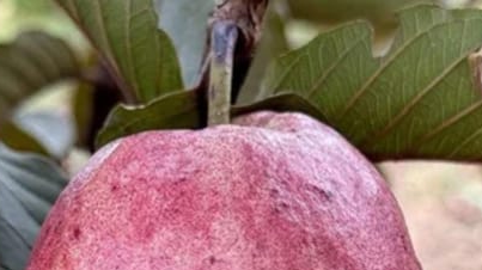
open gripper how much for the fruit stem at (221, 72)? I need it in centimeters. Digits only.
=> 0.4
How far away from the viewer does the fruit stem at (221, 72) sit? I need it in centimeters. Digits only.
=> 44.3
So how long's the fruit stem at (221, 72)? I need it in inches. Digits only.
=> 0.8
